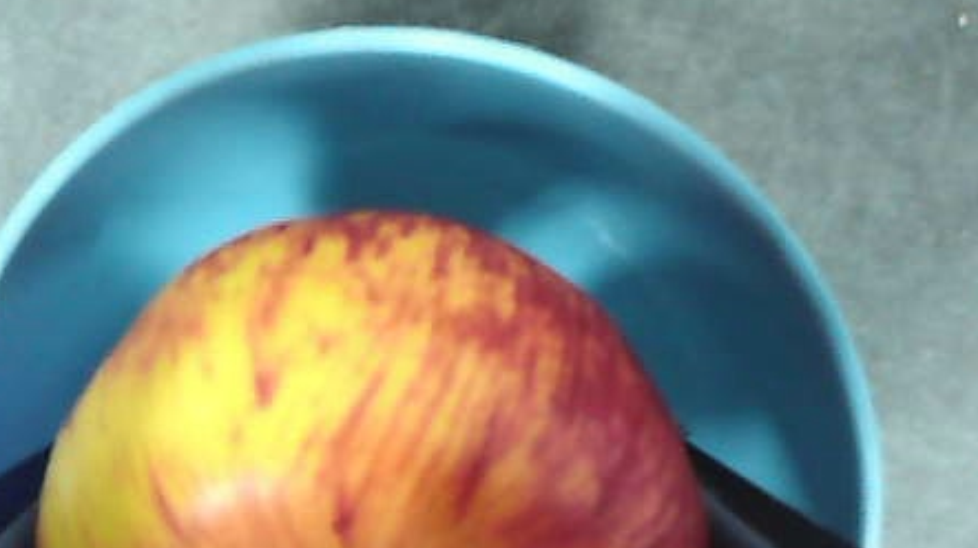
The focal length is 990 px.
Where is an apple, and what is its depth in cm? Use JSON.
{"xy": [372, 473], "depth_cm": 8.2}
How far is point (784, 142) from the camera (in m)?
0.167
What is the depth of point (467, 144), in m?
0.158
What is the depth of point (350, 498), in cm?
8.2
